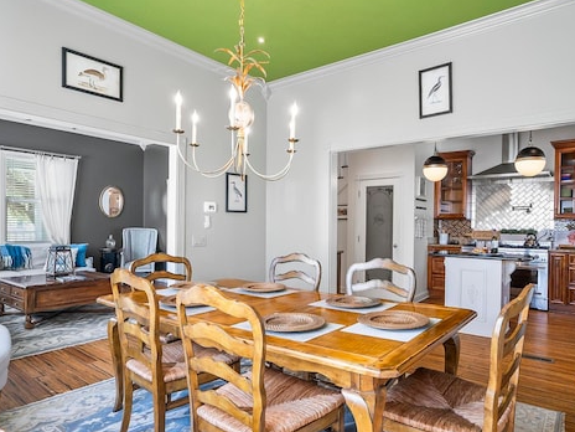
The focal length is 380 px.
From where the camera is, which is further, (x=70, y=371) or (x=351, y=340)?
(x=70, y=371)

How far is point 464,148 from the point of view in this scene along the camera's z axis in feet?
22.6

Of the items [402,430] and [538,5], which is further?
[538,5]

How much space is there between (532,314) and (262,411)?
524 centimetres

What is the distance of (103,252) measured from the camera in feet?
24.2

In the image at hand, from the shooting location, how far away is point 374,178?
604cm

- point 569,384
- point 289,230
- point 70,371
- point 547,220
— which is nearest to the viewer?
point 569,384

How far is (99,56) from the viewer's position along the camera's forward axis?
11.5 feet

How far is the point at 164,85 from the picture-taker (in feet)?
12.9

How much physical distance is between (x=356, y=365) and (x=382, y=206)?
16.2 feet

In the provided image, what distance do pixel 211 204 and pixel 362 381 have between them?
128 inches

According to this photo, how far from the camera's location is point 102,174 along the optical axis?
772 centimetres

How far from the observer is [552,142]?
18.8 feet

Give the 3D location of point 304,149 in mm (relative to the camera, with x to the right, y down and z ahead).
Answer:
(211, -770, 4527)

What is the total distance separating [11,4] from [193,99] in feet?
5.05

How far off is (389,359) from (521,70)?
2849 mm

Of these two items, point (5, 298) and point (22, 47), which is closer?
point (22, 47)

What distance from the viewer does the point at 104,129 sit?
11.6 ft

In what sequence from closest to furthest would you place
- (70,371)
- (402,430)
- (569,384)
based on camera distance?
(402,430) < (569,384) < (70,371)

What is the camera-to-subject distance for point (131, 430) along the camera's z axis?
2.28 m

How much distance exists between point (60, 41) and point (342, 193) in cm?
428

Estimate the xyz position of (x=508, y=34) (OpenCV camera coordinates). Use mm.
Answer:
(1830, -1497, 3071)

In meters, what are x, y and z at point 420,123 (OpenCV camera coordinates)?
(1.27, -0.87, 3.57)
